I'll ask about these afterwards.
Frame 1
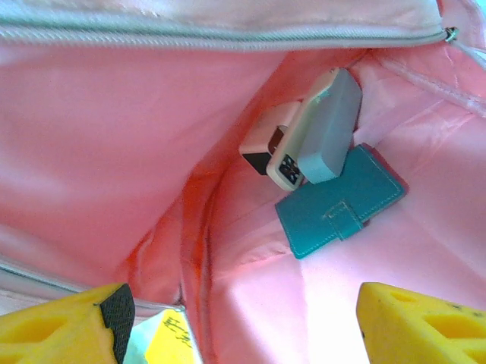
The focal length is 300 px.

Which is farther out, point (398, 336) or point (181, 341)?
point (181, 341)

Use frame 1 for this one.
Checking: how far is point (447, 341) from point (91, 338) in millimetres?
81

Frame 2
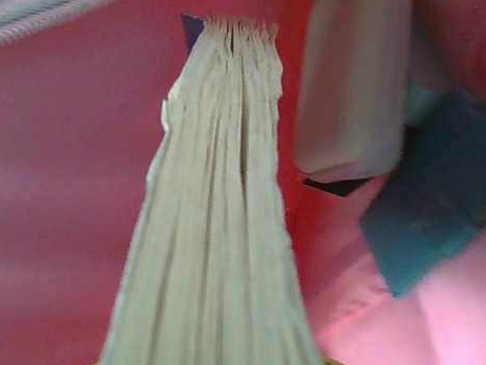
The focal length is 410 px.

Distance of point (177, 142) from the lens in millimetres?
79

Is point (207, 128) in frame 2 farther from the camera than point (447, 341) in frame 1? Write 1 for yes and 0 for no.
1

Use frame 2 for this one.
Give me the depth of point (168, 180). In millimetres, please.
74

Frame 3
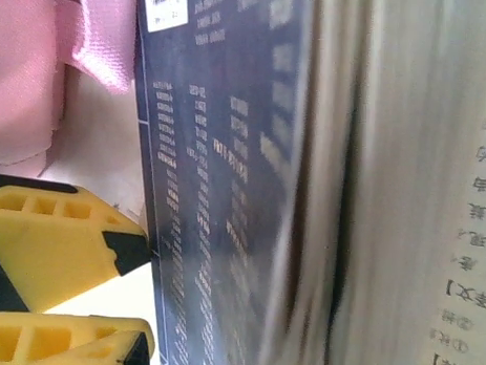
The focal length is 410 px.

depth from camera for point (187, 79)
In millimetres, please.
103

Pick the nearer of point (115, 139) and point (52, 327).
point (52, 327)

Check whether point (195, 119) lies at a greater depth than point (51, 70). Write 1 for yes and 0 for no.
0

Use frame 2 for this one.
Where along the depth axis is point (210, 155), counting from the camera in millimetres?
78

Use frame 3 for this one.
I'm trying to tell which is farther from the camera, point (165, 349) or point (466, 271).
point (165, 349)

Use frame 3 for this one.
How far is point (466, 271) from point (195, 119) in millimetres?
69

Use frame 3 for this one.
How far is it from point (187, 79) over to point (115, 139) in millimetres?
79

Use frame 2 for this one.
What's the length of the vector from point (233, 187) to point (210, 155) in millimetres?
8

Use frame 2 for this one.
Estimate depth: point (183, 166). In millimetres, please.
76

